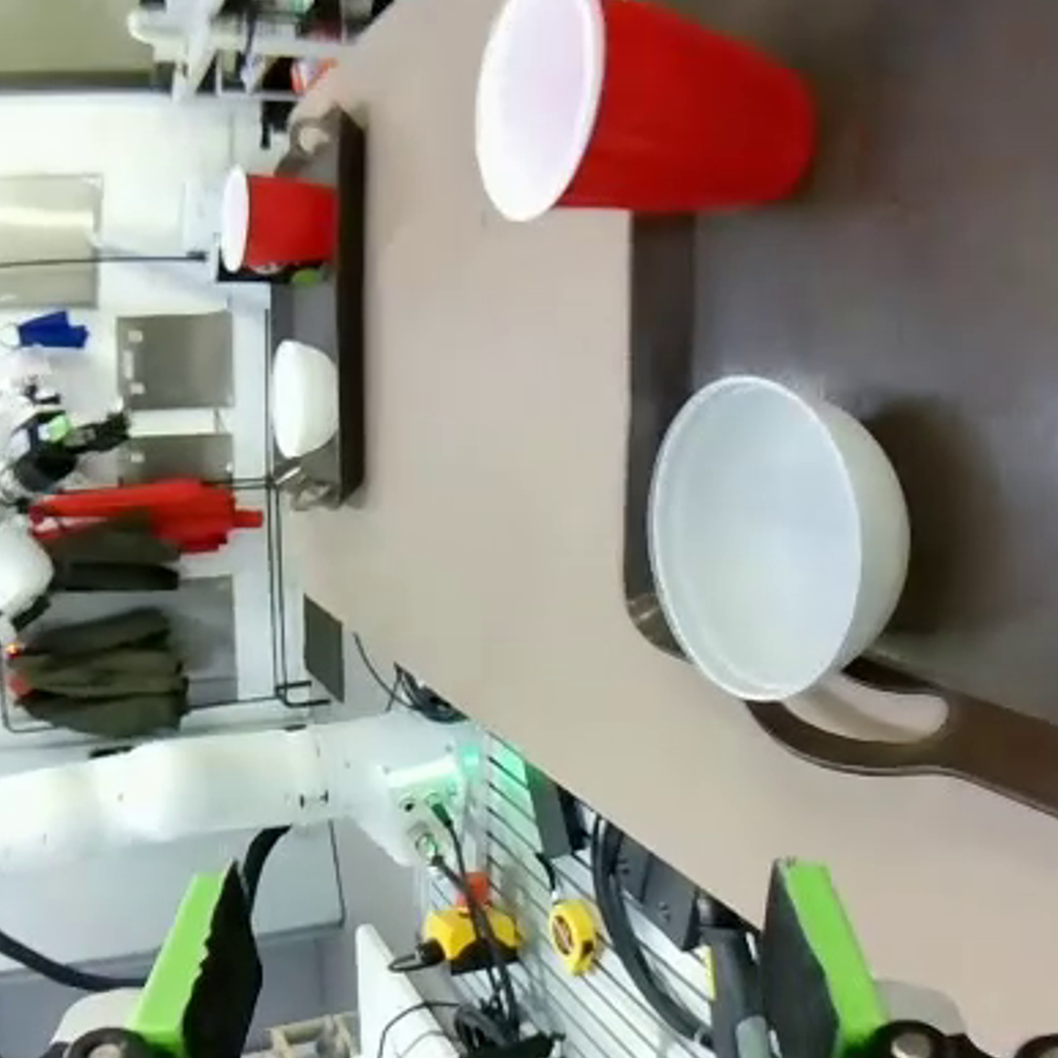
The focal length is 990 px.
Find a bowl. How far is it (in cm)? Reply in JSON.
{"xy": [783, 537], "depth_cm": 37.4}
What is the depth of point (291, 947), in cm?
504.0
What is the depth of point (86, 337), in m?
3.626
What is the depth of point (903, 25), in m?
0.289
